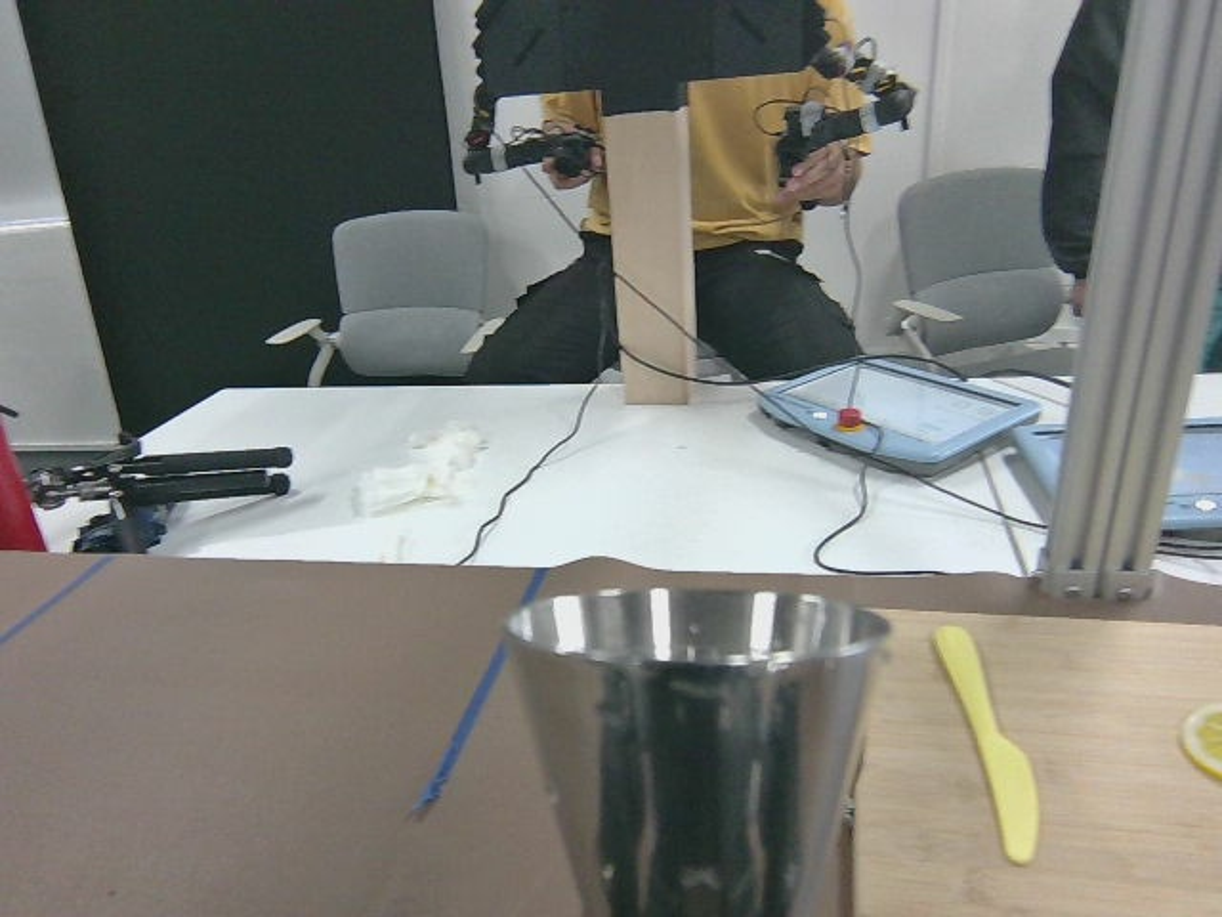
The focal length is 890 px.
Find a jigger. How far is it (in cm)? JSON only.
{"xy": [690, 759], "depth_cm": 20.2}
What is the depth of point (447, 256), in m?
2.311
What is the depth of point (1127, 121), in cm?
47.9
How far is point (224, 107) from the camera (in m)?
2.388
